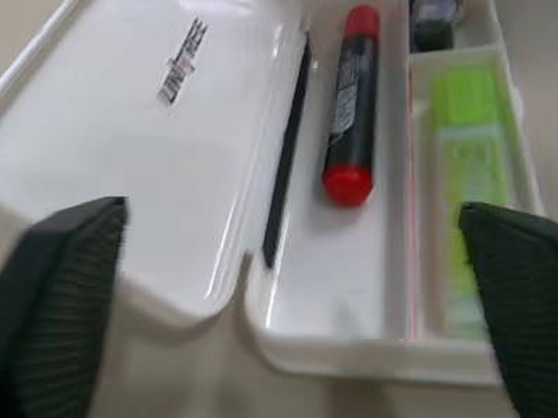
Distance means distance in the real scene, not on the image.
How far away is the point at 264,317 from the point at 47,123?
85 millimetres

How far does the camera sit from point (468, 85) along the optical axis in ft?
0.675

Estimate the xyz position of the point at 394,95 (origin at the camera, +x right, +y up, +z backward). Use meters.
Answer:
(0.048, 0.047, -0.229)

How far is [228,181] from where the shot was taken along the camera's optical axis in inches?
7.42

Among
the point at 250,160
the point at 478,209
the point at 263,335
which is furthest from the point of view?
the point at 250,160

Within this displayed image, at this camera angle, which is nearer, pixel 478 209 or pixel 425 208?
pixel 478 209

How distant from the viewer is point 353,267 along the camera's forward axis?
0.582ft

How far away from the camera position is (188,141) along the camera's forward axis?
0.597 ft

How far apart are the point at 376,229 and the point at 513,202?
1.69 inches

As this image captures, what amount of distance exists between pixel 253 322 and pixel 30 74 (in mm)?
94

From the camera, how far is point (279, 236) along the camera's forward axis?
0.633ft

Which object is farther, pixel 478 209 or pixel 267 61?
pixel 267 61

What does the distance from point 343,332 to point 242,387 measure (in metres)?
0.033

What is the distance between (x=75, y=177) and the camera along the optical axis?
0.147 meters

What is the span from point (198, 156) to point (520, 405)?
4.96 inches

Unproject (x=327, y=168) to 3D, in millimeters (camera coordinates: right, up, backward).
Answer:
(16, 14, -192)

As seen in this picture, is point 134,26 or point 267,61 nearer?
point 134,26

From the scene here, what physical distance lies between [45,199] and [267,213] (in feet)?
0.256

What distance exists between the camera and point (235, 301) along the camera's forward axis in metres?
0.178

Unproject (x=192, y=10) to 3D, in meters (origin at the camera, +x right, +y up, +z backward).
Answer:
(-0.033, 0.076, -0.208)

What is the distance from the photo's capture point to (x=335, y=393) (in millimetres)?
154

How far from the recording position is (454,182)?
180mm

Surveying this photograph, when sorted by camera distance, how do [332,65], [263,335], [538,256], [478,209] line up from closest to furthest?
[538,256]
[478,209]
[263,335]
[332,65]
